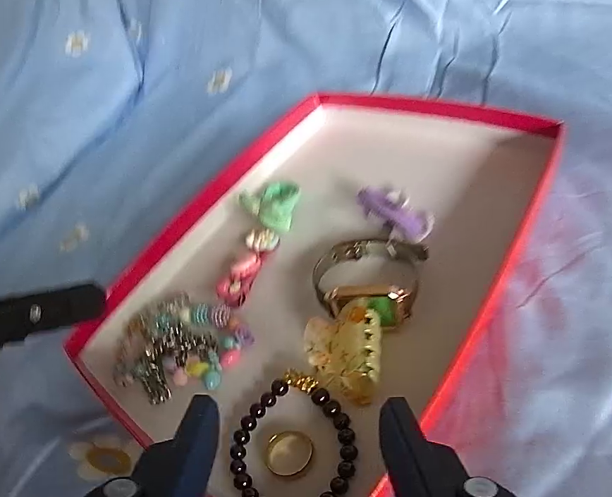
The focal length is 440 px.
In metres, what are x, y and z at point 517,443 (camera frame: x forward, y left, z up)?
(0.140, -0.083, -0.073)

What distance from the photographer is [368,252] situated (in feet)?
0.807

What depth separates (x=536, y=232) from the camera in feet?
0.730

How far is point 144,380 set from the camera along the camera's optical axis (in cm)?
23.0

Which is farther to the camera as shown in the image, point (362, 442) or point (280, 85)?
point (280, 85)

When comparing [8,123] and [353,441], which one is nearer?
[353,441]

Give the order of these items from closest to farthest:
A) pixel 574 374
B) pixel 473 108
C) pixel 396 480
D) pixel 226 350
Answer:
pixel 396 480
pixel 574 374
pixel 226 350
pixel 473 108

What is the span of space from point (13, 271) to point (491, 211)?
53.1cm

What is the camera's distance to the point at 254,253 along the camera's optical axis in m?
0.267

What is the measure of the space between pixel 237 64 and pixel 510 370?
57.2cm

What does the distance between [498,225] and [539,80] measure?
19.3cm

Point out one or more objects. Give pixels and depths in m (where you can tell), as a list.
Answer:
- watch (367, 275)
- dark bead bracelet (295, 456)
- red-rimmed tray (426, 109): 0.304 m

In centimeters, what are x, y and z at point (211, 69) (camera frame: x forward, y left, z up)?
(63.0, 14.6, 28.4)

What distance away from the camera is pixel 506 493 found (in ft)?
0.220

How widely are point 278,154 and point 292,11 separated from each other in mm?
305

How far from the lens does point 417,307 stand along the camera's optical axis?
209mm

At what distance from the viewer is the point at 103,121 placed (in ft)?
2.246

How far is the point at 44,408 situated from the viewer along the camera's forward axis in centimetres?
23.2
